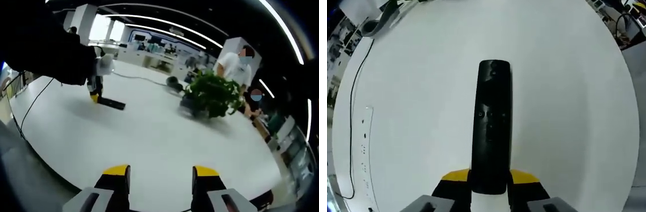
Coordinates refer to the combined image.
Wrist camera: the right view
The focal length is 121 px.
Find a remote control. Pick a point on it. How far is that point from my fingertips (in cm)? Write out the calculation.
Where the fingertips would meet: at (489, 156), depth ≈ 12.4 cm
Remote control: at (490, 126), depth ≈ 11.3 cm
Ahead = object depth - fingertip depth = 11.3 - 12.4 = -1.1 cm
Right of the fingertips ≈ 0.1 cm
Down from the fingertips ≈ -3.5 cm
Straight-line distance = sqrt(ahead^2 + right^2 + down^2) = sqrt((-1.1)^2 + 0.1^2 + (-3.5)^2) = 3.7 cm
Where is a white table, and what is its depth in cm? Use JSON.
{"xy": [566, 94], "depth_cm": 13.4}
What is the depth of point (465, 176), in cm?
8.6
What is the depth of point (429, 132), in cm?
13.4
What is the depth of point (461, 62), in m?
0.152
